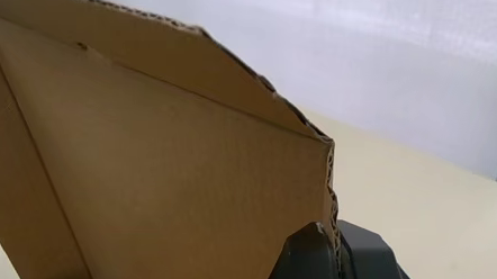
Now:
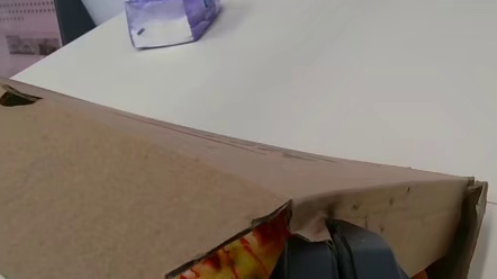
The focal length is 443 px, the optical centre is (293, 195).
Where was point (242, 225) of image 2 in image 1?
moved
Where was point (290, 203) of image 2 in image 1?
moved
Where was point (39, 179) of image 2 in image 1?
moved
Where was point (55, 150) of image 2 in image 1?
moved
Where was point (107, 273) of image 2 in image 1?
moved
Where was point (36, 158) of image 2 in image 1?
moved
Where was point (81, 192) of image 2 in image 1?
moved
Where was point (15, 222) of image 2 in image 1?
moved
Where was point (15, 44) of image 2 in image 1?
hidden
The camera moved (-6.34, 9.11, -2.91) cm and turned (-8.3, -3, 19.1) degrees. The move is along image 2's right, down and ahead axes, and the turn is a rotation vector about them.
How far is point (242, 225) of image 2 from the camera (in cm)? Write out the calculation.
Same point in image 1: it moved, so can't triangulate
Depth by eye ≈ 7.0 cm
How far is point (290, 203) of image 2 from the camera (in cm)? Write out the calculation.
Same point in image 1: it moved, so can't triangulate
Depth by eye ≈ 7.5 cm
